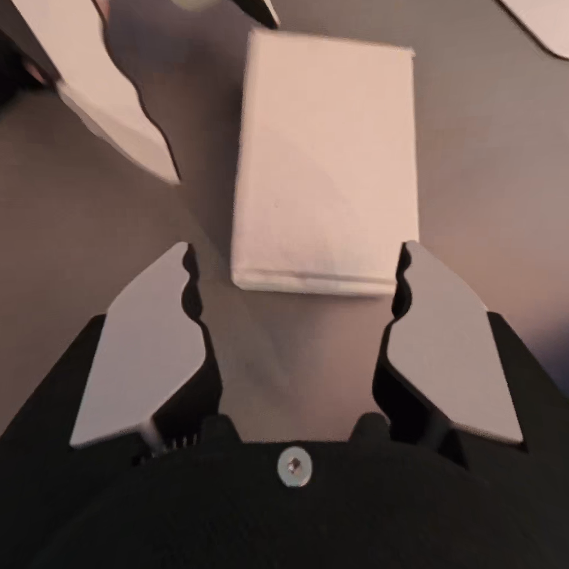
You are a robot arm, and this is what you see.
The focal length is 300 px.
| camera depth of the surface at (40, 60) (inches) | 4.4 |
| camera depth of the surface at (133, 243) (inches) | 8.4 |
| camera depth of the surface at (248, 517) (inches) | 1.9 |
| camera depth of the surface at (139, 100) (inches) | 5.2 |
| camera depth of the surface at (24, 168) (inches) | 8.5 |
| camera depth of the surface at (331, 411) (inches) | 8.2 |
